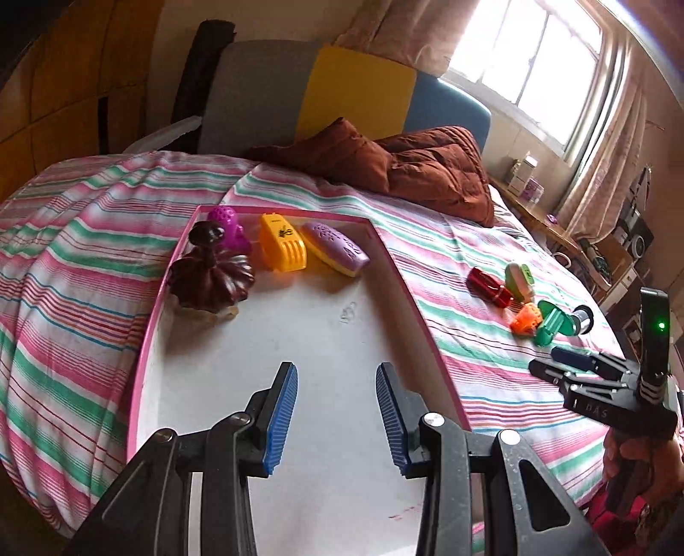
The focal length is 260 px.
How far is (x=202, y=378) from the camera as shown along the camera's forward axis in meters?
0.147

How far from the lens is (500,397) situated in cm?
19.8

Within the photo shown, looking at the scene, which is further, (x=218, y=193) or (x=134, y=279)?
(x=218, y=193)

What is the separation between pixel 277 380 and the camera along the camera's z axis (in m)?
0.102

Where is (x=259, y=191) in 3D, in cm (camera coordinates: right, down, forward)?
(-10.6, -14.9, 33.2)

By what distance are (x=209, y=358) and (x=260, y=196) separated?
241 millimetres

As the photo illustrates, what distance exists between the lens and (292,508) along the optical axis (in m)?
0.108

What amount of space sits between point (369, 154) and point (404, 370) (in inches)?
13.83

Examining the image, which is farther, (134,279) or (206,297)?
(134,279)

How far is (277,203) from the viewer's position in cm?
32.0

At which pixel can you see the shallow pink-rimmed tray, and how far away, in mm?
(148, 338), 124 mm

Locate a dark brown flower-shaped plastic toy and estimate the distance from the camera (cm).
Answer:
(210, 276), 15.9 cm

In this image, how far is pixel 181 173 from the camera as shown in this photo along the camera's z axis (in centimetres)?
33.5

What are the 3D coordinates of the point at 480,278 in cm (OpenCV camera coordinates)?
(19.1, -2.7, 31.2)

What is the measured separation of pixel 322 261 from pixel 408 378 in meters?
0.135

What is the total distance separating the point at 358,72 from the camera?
67.0 cm

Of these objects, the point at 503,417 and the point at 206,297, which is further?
the point at 503,417

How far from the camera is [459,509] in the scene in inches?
1.60

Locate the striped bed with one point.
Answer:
(69, 265)

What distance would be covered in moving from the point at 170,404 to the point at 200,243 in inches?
4.00
